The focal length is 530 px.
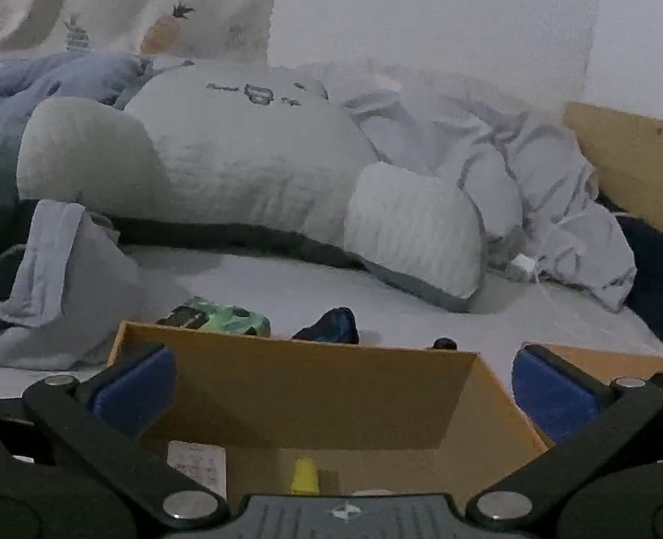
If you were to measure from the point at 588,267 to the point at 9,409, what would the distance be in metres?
1.08

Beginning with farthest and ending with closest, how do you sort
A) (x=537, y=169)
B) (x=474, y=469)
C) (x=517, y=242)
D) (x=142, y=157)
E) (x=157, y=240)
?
(x=537, y=169)
(x=517, y=242)
(x=157, y=240)
(x=142, y=157)
(x=474, y=469)

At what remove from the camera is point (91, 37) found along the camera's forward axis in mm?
1237

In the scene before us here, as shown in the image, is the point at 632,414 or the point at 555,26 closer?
the point at 632,414

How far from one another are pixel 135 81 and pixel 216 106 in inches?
7.26

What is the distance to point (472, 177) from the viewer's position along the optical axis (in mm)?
1027

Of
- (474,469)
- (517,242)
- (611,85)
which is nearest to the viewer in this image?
(474,469)

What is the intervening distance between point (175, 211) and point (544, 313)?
2.006 feet

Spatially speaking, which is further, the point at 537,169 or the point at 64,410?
the point at 537,169

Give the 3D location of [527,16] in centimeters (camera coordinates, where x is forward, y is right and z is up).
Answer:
(143.4, 61.2, 78.1)

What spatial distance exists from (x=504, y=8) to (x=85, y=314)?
4.854ft

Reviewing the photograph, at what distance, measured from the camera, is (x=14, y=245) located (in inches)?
18.13

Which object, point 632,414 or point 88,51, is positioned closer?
point 632,414

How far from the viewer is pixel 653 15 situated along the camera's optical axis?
1195mm

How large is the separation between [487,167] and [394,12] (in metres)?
0.63

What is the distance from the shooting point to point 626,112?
1.30m

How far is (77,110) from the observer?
58.4cm

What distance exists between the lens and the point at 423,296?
0.79 m

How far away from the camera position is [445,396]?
0.43 meters

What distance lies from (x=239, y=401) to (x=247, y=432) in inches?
1.38

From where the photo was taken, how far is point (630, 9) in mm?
1287

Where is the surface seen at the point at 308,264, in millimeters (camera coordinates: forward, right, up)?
(851, -36, 8)

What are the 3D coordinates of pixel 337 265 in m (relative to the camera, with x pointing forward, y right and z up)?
(0.857, 0.010, 0.006)
